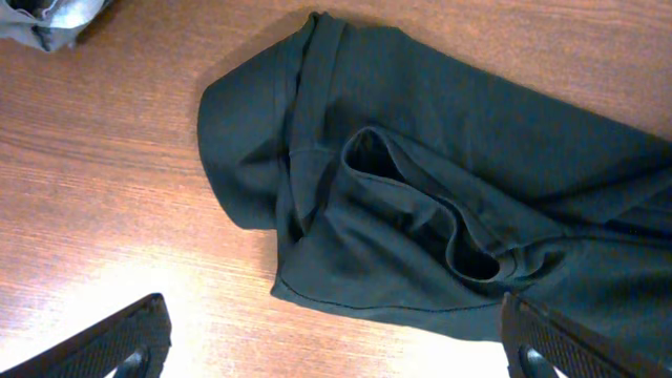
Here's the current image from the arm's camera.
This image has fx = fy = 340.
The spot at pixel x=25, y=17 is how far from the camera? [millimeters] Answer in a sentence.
The spot at pixel x=25, y=17 is at a depth of 221 mm.

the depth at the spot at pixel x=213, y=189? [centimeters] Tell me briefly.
The spot at pixel x=213, y=189 sits 25.3 cm from the camera.

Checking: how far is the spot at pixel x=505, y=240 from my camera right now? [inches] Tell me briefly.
The spot at pixel x=505, y=240 sits 9.1 in from the camera.

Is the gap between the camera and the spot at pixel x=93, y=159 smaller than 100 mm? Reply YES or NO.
NO

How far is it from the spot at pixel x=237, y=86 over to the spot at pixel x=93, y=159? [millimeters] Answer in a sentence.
As the crow flies, the spot at pixel x=237, y=86 to the spot at pixel x=93, y=159 is 134 mm.

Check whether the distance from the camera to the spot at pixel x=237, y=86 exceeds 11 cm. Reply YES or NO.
YES

